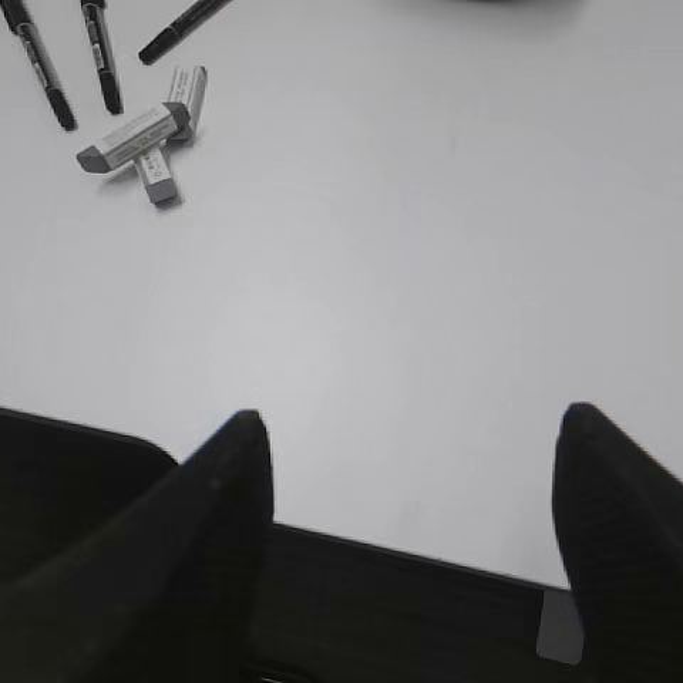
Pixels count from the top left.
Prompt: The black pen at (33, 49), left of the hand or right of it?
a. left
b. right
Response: a

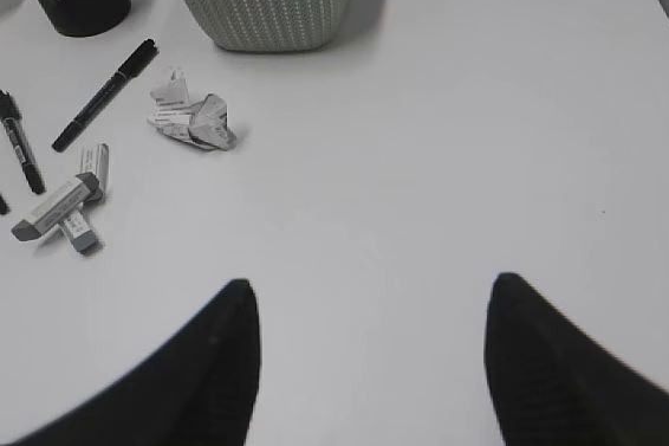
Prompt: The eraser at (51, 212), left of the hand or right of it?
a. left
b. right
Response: a

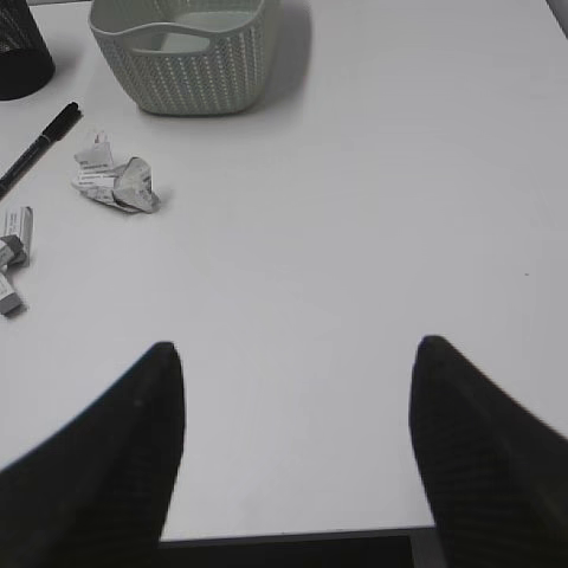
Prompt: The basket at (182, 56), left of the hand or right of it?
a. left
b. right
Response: a

